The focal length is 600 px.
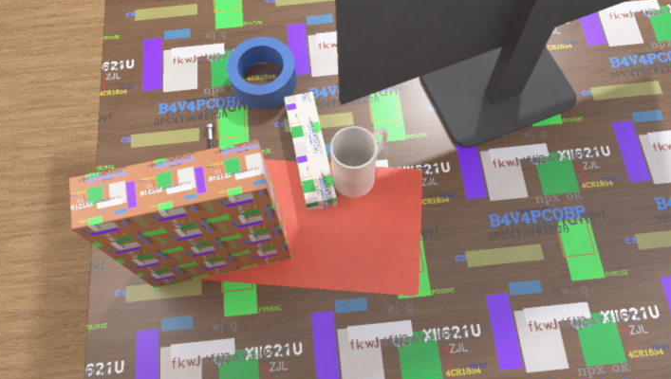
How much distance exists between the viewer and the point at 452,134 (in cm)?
97.0

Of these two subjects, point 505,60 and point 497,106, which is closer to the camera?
point 505,60

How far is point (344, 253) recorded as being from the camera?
2.988 ft

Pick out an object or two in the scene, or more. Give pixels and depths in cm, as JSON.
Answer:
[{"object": "monitor", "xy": [475, 16], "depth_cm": 77.6}, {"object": "box", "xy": [310, 152], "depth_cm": 93.4}, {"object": "mug", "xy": [354, 153], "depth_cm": 94.2}]

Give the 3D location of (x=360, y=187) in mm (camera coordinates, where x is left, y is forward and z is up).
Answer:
(-37, 906, 4)

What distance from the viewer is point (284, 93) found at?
0.99 m

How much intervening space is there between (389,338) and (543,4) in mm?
494

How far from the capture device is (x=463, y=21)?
0.78m

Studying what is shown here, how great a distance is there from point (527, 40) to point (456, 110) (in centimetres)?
18.5

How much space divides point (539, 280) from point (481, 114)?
279mm

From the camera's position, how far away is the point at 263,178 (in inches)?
25.41

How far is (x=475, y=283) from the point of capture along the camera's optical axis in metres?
0.89

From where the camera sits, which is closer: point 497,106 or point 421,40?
point 421,40

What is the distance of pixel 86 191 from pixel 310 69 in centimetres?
49.4

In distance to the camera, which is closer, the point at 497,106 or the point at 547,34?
the point at 547,34

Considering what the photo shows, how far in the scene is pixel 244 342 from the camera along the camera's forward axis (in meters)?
0.87

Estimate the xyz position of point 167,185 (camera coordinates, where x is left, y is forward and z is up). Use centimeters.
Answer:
(18.0, 64.5, 0.5)

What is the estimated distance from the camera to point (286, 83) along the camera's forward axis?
3.182 feet
